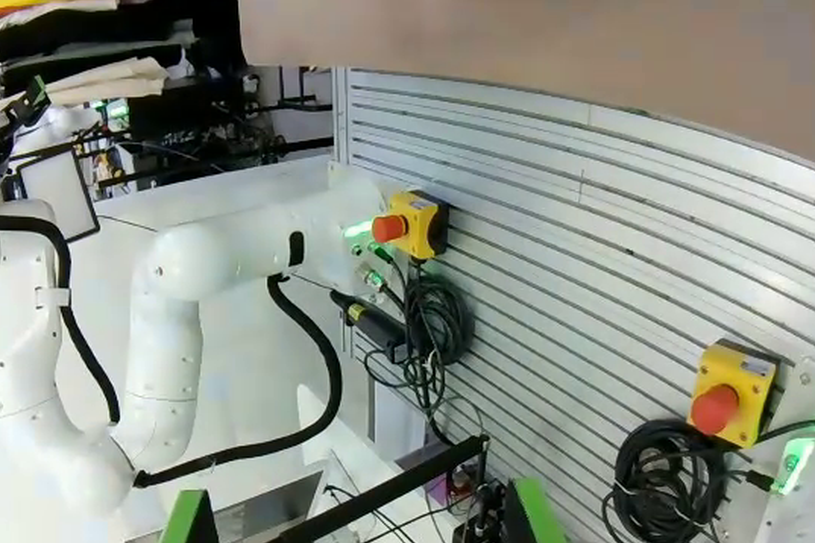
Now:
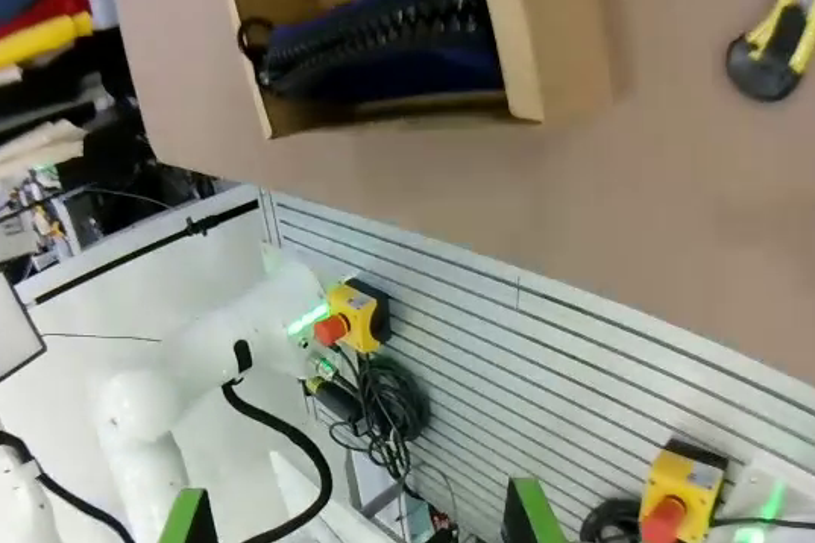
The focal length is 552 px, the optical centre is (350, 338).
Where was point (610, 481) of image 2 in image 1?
[655, 398]
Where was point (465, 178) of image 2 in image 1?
[545, 21]
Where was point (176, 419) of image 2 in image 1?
[220, 288]
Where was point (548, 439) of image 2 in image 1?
[595, 352]
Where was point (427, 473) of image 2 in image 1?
[459, 409]
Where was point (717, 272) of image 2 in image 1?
[764, 74]
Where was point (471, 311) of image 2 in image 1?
[531, 212]
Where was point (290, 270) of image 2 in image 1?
[355, 185]
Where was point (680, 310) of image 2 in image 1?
[736, 115]
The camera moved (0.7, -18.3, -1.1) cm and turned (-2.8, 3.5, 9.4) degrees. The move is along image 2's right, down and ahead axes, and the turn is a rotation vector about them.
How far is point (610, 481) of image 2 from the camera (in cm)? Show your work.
In image 1: (655, 398)
Lens distortion: too large to triangulate
Estimated depth ≈ 58.9 cm
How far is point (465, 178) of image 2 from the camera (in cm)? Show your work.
In image 1: (545, 21)
Lens distortion: too large to triangulate
Estimated depth ≈ 38.8 cm
